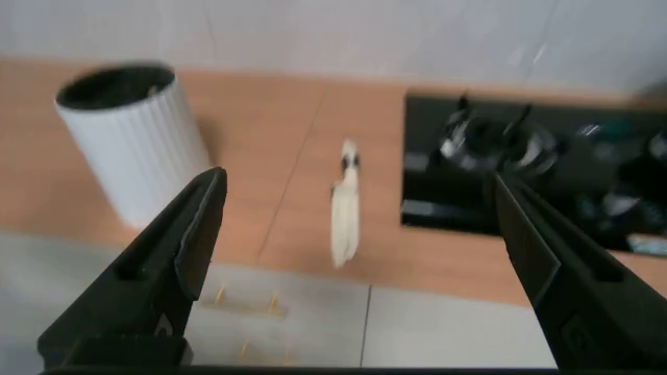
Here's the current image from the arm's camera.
Input: If a hook dragged the holder at (134, 138) horizontally until it lined up with the picture's centre, would it move right or left?
Output: right
Input: Would the holder at (134, 138) mostly fit inside a crop of the image's left half?
Output: yes
